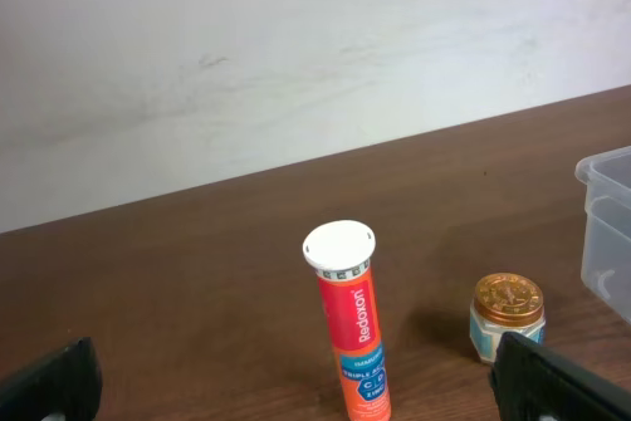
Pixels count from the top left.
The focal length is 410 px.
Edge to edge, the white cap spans 3.2 cm.
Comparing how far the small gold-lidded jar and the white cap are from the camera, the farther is the small gold-lidded jar.
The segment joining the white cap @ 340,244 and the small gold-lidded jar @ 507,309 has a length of 12.7 cm.
